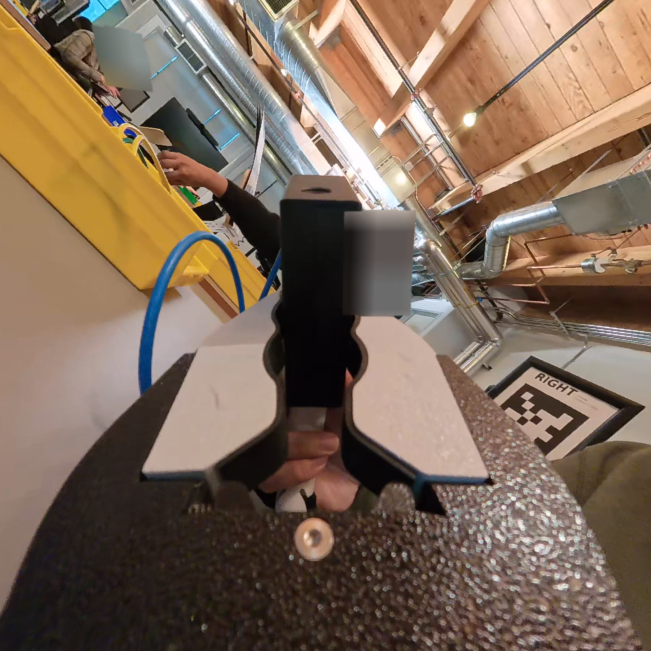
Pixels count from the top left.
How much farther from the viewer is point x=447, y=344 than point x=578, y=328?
Subtracting the depth of point x=578, y=328 from that of point x=447, y=344 gives 3.9 feet.
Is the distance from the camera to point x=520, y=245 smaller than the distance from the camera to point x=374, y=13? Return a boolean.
False
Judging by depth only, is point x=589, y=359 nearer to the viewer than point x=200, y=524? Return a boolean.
False
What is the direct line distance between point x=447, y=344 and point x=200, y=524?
The actual distance between point x=447, y=344 and point x=200, y=524 is close to 15.5 feet.
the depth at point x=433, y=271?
In this image, the depth of point x=433, y=271 is roughly 13.0 feet.
